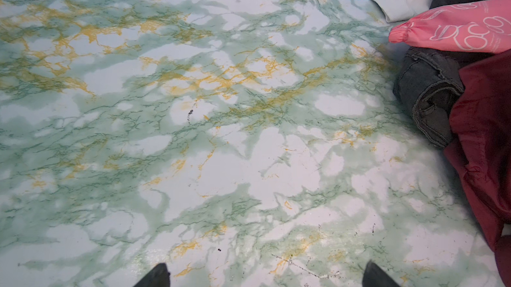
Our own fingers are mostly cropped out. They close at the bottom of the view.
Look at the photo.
How deep is the maroon cloth at pixel (505, 154) relative to the fingertips, in the gripper's pointing direction? Round it.
Answer: Roughly 20 centimetres
How far to the left or right of where the gripper is pointing is the maroon cloth at pixel (505, 154)? Round it.
Answer: Right: 34 centimetres
